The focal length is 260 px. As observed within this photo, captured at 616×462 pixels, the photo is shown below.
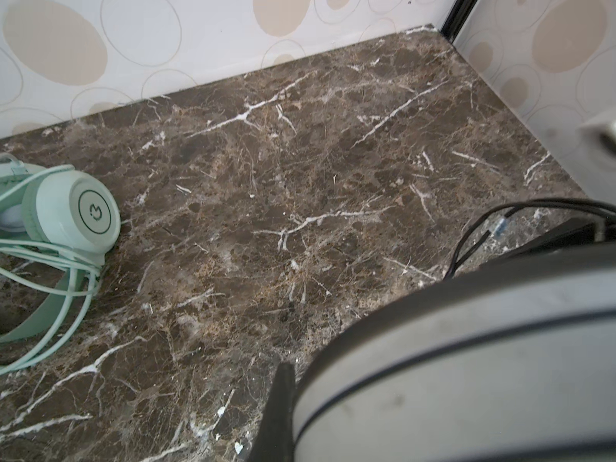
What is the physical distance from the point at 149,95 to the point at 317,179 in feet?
1.085

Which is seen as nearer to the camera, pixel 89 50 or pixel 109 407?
pixel 109 407

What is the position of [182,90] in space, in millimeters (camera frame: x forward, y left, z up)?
(460, 227, 237)

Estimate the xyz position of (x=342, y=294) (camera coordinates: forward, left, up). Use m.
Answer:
(0.358, -0.047, -0.081)

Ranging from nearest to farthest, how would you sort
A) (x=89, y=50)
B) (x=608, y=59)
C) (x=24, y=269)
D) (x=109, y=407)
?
(x=109, y=407), (x=24, y=269), (x=89, y=50), (x=608, y=59)

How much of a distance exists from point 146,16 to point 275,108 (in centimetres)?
21.7

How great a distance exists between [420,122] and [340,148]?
16.9cm

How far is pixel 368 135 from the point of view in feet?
1.530

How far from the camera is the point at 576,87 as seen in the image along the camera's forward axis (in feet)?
1.602

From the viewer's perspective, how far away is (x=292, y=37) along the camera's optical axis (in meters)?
0.490

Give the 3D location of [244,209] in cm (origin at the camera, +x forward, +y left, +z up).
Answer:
(38.9, 9.6, 3.1)

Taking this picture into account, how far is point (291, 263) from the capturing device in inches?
14.40

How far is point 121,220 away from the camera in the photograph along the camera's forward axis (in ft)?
1.186

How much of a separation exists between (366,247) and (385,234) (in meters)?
0.037

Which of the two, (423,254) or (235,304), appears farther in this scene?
(423,254)

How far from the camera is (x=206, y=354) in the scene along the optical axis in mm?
313

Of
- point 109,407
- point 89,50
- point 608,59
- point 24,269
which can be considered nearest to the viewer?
point 109,407

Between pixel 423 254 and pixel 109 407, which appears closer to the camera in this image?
pixel 109 407

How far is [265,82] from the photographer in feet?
1.596

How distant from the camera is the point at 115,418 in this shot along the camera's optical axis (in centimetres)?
28.1

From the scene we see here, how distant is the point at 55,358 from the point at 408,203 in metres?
0.510

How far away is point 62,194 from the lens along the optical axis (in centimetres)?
27.0

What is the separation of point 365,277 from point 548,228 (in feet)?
1.059
